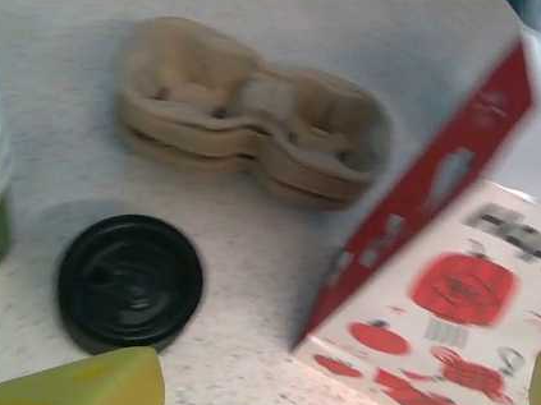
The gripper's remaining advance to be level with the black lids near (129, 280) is 0.196 metres.
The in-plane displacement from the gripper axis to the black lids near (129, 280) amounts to 0.143 metres to the left and 0.129 metres down.
